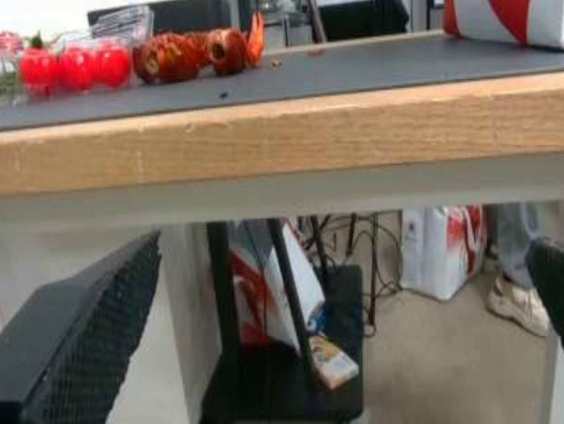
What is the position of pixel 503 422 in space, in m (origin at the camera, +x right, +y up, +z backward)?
(0.582, -0.414, -1.127)

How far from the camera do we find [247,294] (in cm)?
126.7

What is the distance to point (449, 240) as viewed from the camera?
1.54 metres

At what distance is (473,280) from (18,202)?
1.70 m

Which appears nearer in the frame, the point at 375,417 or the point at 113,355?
the point at 113,355

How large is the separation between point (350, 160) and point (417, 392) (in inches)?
46.64

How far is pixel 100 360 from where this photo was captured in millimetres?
92

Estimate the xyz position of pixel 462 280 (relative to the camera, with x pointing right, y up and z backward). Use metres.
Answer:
(0.684, -0.194, -1.650)

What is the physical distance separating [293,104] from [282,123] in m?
0.01

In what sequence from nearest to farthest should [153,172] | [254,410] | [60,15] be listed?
[153,172]
[60,15]
[254,410]

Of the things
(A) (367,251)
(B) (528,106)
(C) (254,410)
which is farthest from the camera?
(A) (367,251)

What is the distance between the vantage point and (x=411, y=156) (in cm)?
19.4

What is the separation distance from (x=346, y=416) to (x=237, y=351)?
32.3 cm

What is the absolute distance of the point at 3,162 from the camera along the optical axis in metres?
0.24

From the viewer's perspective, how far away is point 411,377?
51.30 inches

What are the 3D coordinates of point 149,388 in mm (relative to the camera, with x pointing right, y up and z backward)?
(-335, -337, -1141)

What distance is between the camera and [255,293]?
1.25 meters

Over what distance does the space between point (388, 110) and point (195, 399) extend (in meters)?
1.11

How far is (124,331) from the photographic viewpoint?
0.10 m

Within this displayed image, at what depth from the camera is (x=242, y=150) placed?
0.21 meters

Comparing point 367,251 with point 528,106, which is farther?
point 367,251

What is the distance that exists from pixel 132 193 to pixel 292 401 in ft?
3.31

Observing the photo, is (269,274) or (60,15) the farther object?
(269,274)
